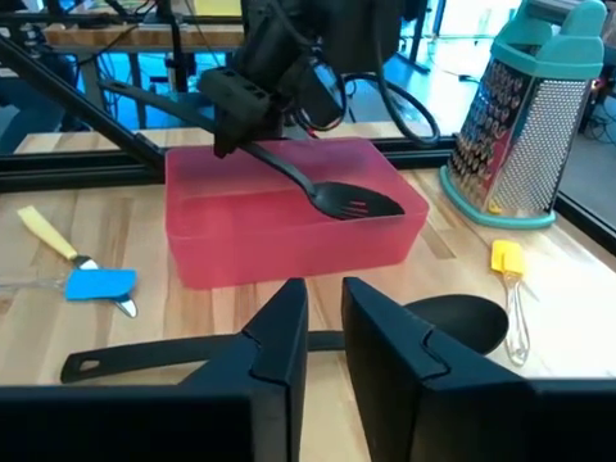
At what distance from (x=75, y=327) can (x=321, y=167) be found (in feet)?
1.110

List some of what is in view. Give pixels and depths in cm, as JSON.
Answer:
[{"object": "black slotted spoon", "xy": [326, 191], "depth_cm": 43.6}]

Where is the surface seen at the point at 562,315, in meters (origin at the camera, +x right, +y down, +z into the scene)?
(0.239, 0.079, 0.400)

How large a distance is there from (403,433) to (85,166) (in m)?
0.585

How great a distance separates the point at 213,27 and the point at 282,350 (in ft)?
5.048

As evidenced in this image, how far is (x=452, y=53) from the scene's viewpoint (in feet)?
13.027

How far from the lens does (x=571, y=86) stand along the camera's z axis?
1.436 feet

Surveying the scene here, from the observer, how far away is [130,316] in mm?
358

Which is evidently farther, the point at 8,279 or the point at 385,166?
the point at 385,166

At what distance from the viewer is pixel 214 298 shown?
1.263 ft

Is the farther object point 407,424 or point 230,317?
point 230,317

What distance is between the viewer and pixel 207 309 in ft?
1.226

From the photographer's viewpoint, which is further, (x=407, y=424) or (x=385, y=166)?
(x=385, y=166)

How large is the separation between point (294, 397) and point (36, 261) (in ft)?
1.424

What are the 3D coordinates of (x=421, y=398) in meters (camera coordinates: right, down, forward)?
(0.017, 0.025, 0.062)

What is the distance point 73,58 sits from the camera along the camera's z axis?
136.4 cm

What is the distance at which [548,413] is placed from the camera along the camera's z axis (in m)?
0.037

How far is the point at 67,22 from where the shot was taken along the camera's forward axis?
133.1 cm
